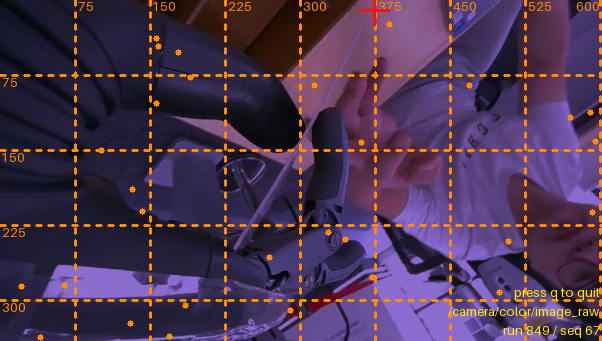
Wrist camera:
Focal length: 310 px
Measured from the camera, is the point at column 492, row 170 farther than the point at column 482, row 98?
Nope
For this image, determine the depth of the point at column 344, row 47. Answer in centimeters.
44.7
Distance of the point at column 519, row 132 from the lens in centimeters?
64.8
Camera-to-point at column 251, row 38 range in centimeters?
29.3
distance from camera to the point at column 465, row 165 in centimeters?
66.4
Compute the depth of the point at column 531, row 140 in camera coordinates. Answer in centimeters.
63.7
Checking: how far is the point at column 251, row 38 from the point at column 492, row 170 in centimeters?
57.9
